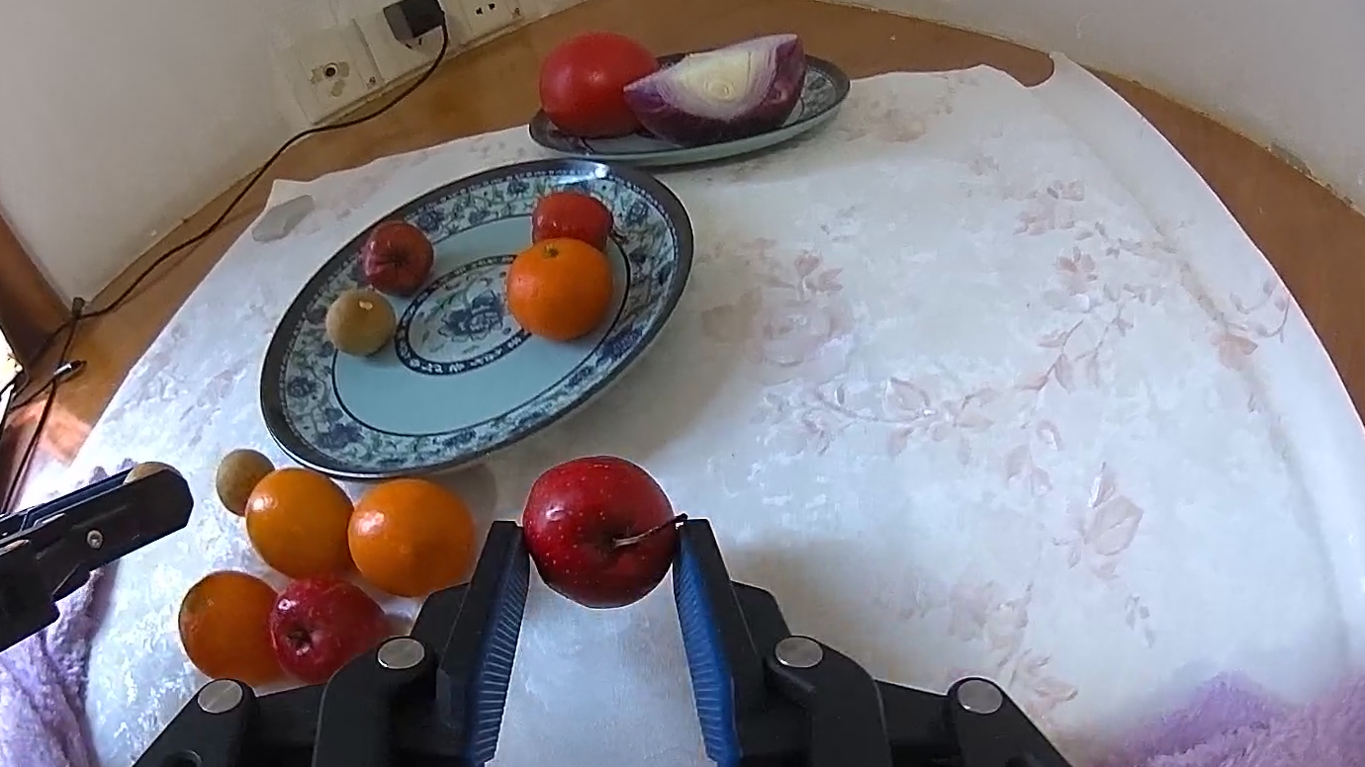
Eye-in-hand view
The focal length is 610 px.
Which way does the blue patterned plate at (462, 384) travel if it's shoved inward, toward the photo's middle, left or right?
Right.

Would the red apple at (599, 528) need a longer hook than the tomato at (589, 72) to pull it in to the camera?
No.

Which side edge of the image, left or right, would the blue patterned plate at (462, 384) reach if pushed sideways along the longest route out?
Right.

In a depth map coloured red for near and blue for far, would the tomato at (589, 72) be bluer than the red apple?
Yes.

